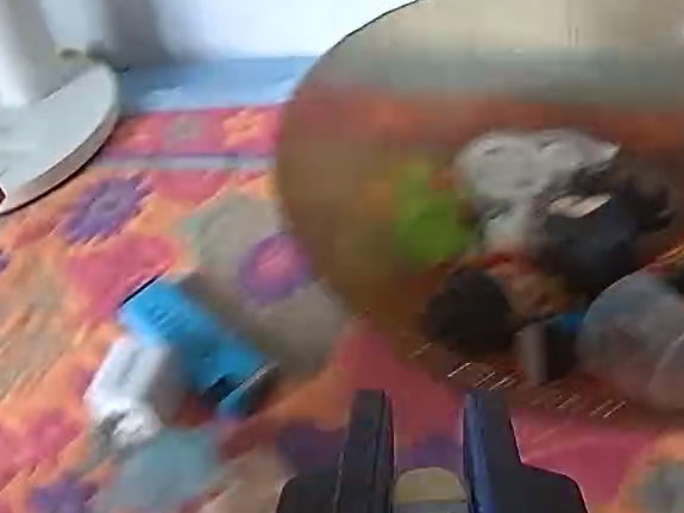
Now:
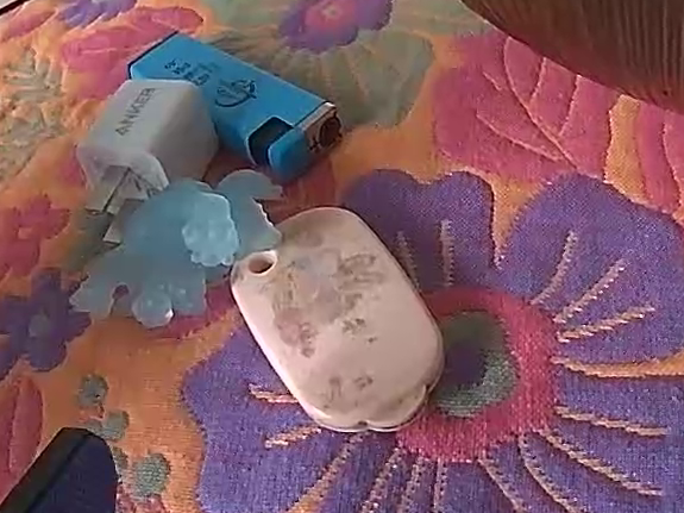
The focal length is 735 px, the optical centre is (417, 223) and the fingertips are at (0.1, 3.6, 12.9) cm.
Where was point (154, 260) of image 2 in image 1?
[145, 479]
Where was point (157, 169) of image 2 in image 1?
[148, 414]
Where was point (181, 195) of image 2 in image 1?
[165, 437]
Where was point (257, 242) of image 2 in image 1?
[215, 475]
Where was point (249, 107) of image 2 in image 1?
[212, 362]
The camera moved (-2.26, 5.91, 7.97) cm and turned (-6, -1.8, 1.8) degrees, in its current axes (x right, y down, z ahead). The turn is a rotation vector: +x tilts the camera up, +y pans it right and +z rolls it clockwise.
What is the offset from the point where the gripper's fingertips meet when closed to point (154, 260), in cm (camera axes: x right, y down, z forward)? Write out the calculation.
Same point in image 1: (145, 479)
Lens distortion: too large to triangulate
Estimated depth ~ 15.6 cm
Right of the camera ~ -5.9 cm
Down from the camera ~ 0.8 cm
Offset = (right, down, depth) - fingertips = (-5.9, 0.8, 15.6) - (0.1, 3.6, 12.9) = (-6.0, -2.8, 2.7) cm
Would the fingertips close on that exact spot? no
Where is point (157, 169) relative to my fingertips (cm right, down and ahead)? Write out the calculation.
Same point in image 1: (148, 414)
Lens distortion: too large to triangulate
Estimated depth ~ 17.3 cm
Right of the camera ~ -6.4 cm
Down from the camera ~ -1.3 cm
Offset = (right, down, depth) - fingertips = (-6.4, -1.3, 17.3) - (0.1, 3.6, 12.9) = (-6.5, -4.9, 4.4) cm
Would the fingertips close on that exact spot? no
